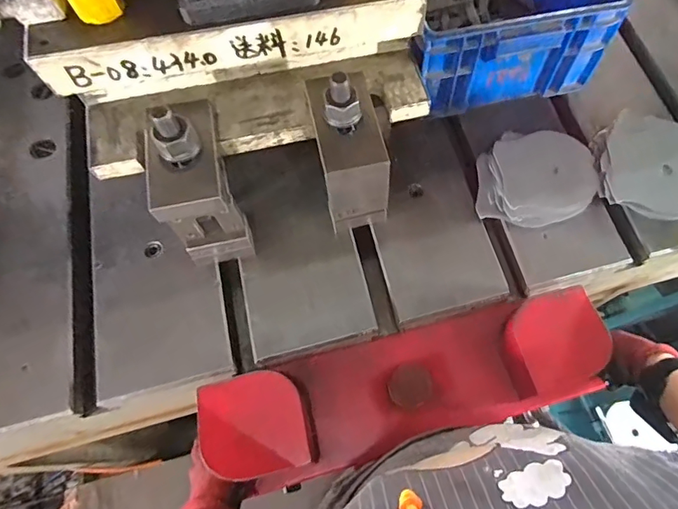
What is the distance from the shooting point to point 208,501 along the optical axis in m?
0.499

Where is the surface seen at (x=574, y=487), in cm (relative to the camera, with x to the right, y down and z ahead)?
(14.5, 14.2, 27.2)

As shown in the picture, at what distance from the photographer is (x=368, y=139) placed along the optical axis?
0.579 m

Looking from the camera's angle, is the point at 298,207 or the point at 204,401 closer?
the point at 204,401

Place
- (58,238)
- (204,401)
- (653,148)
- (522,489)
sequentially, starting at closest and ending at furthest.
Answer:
(522,489)
(204,401)
(653,148)
(58,238)

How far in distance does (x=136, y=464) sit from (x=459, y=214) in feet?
3.611

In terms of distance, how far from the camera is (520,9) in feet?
2.750

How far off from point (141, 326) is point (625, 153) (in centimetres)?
74.0

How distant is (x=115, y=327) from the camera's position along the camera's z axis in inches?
26.84

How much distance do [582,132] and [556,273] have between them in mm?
282

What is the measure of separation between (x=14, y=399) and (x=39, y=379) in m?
0.036

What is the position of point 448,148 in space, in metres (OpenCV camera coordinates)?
(0.186, -0.178, 0.756)

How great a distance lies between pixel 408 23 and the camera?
57.5 cm

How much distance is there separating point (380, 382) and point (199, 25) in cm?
49.5

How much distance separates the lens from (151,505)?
1.285 m

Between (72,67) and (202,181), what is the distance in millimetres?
181

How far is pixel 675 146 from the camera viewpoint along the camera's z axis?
631 millimetres

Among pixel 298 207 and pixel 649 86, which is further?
pixel 649 86

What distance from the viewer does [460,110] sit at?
762mm

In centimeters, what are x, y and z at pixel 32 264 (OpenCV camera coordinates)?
(-43.3, 1.3, 72.6)

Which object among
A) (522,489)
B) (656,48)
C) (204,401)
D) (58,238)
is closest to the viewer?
(522,489)

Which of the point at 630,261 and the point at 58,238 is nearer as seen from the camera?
the point at 630,261

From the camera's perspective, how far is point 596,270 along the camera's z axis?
0.668m
